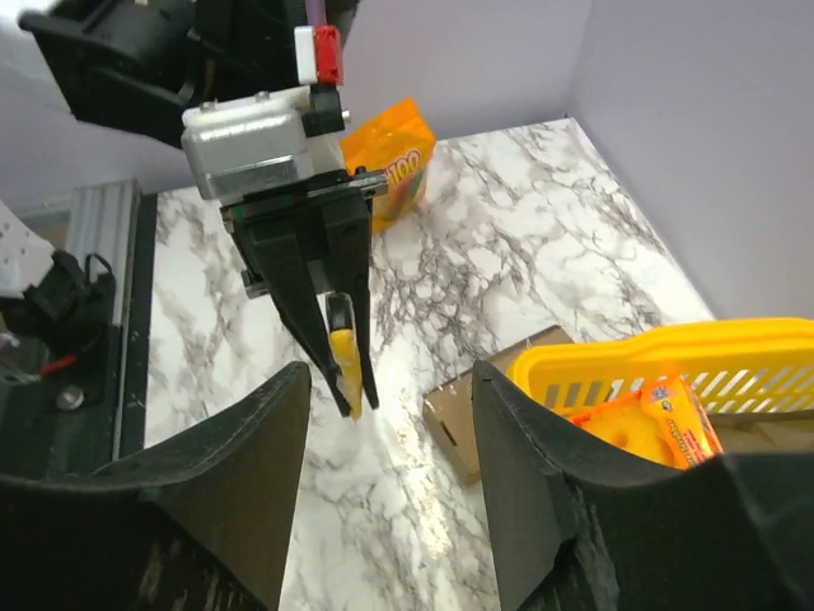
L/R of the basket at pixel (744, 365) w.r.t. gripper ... right
